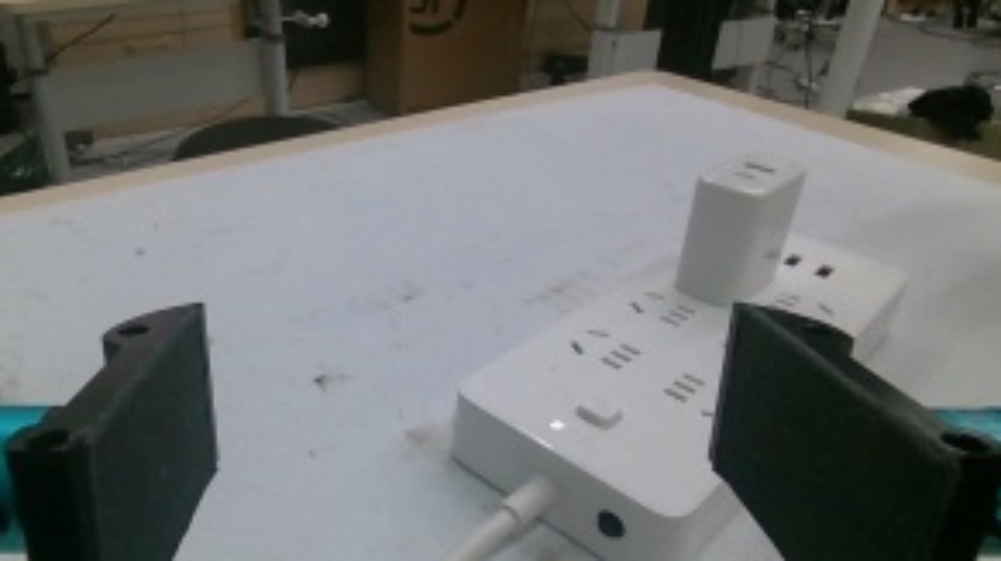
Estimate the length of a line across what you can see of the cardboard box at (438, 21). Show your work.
Physical span ≈ 56.3 cm
Edge pixels: (368, 18), (519, 25)
Span in the image = √((519 - 368)² + (25 - 18)²) = 151 px
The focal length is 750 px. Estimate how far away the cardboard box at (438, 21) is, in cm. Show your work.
Depth = focal length × physical span / span in the image = 750 × 56.3 / 151 = 279.6 cm
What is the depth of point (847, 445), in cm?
8.1
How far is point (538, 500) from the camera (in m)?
0.231
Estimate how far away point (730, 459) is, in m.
0.114
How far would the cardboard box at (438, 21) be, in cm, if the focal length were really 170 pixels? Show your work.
Depth = focal length × physical span / span in the image = 170 × 56.3 / 151 = 63.4 cm
